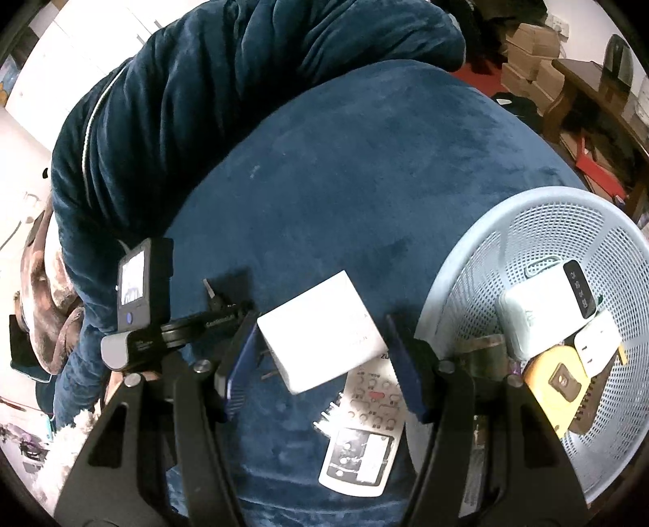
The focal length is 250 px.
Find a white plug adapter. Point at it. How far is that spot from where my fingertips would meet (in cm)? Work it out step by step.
Where the fingertips would meet: at (322, 327), depth ≈ 12.9 cm
White plug adapter: at (321, 328), depth ≈ 10.6 cm
Ahead = object depth − fingertip depth = 10.6 − 12.9 = -2.3 cm
Right of the fingertips ≈ -0.1 cm
Down from the fingertips ≈ -0.6 cm
Distance = √(ahead² + right² + down²) = √((-2.3)² + (-0.1)² + (-0.6)²) = 2.4 cm
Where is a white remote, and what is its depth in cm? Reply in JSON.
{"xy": [364, 430], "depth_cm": 16.0}
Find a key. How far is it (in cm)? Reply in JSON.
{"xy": [211, 294], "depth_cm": 30.8}
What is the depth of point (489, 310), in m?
0.173
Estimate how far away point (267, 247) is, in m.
0.305
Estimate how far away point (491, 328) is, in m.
0.169
